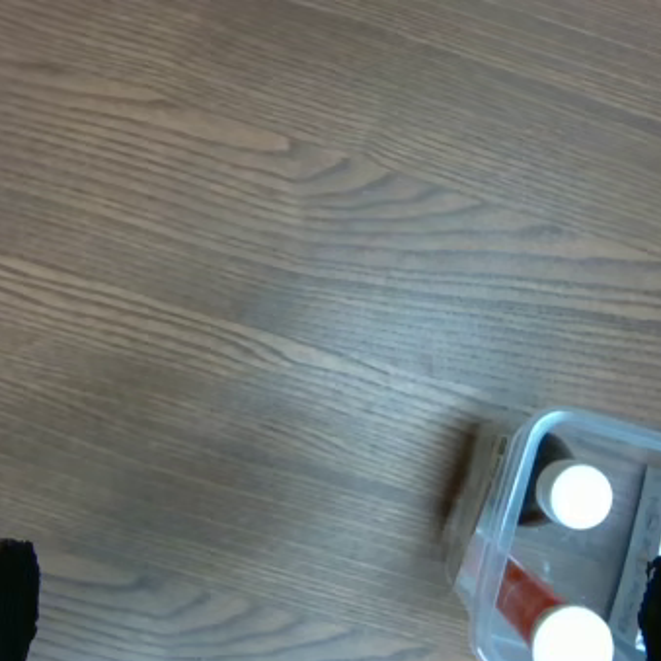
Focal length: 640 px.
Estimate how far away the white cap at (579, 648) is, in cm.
27.3
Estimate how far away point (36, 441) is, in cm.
37.7
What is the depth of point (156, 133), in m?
0.393
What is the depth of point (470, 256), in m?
0.410
